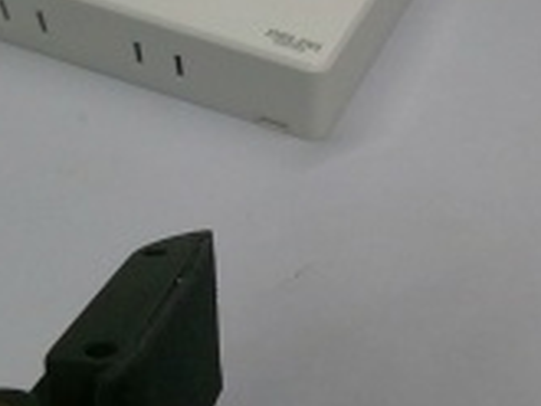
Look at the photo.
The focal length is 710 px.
[request] Looking at this photo, is point (4, 165) or point (306, 371) farther from where the picture was taken?
[reply] point (4, 165)
[request] Point (352, 201) — depth?
[reply] around 18.6 cm
[request] Quick one: depth of point (368, 148)?
[reply] around 19.8 cm
[request] What depth would a depth sensor at the camera report for point (159, 122)?
[reply] around 20.7 cm
[request] Estimate the real-world distance between point (352, 201) and point (368, 148).
[reply] around 2.0 cm
